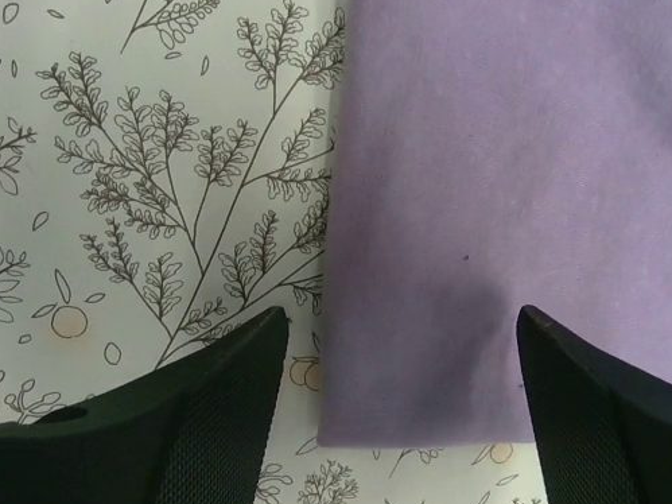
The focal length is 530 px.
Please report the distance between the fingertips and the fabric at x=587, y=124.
approximately 76 mm

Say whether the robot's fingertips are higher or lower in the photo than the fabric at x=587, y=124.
lower

